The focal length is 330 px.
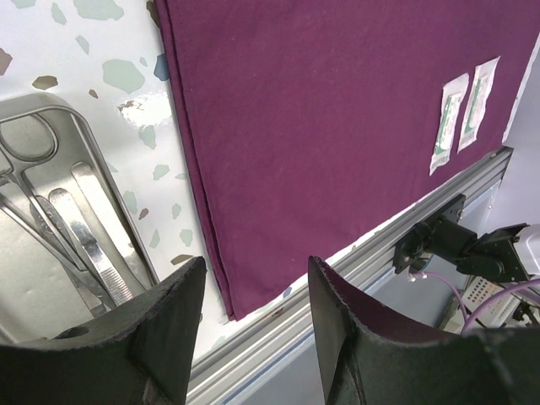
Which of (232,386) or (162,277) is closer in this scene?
(162,277)

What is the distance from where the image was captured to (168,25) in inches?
6.86

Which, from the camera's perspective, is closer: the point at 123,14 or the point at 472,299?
the point at 123,14

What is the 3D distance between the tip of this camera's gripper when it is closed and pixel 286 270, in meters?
0.200

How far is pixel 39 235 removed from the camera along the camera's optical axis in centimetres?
18.0

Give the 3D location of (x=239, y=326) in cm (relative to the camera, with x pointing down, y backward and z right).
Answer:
(12.7, -34.3, -3.8)

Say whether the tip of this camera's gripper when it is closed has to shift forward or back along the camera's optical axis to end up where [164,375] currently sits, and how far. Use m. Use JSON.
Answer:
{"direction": "back", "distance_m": 0.061}

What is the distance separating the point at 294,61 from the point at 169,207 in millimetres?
139

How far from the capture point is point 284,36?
22.6cm

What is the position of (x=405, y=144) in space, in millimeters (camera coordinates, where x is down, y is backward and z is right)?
(-73, -392, 156)

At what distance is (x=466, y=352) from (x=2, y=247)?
0.710 feet

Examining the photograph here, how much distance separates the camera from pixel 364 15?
10.42 inches

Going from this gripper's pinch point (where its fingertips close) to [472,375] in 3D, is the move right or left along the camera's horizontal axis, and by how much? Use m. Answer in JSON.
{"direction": "right", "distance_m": 0.030}

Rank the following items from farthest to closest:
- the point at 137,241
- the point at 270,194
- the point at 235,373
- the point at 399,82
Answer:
the point at 235,373
the point at 399,82
the point at 270,194
the point at 137,241

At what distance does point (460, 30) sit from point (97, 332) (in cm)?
44.5

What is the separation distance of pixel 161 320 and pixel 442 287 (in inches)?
33.34

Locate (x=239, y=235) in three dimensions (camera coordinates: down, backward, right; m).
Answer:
(0.026, -0.278, -0.031)

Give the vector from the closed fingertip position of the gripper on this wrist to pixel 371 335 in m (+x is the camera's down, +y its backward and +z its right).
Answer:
(0.002, 0.083, 0.027)

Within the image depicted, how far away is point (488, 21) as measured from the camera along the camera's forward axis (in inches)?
15.60

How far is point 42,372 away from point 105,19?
0.563 feet

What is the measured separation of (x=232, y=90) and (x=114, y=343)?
0.186 m

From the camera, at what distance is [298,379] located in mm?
487

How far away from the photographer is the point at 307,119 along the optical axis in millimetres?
273

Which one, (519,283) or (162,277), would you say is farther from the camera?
(519,283)

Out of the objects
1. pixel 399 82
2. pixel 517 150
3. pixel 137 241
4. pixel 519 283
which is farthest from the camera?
pixel 517 150

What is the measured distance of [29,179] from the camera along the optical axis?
6.63 inches

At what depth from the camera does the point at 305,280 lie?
387 millimetres
